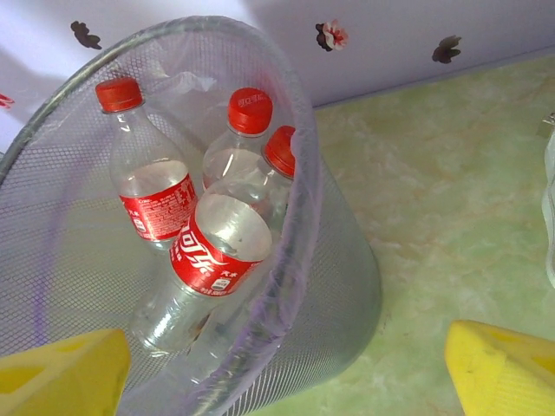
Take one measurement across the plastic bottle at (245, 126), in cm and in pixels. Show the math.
Physical size: about 6.6 cm
Opposite edges: (222, 178), (261, 91)
Size in the image = sqrt((261 - 222)^2 + (178 - 91)^2) = 95 px
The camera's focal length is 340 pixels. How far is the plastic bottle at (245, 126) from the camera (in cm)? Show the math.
Distance = focal length * physical size / size in the image = 340 * 6.6 / 95 = 23.6 cm
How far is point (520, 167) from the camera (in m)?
0.352
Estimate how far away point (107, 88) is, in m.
0.240
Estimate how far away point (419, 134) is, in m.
0.418
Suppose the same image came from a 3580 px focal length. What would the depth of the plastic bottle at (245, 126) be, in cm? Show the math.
Distance = focal length * physical size / size in the image = 3580 * 6.6 / 95 = 248.7 cm
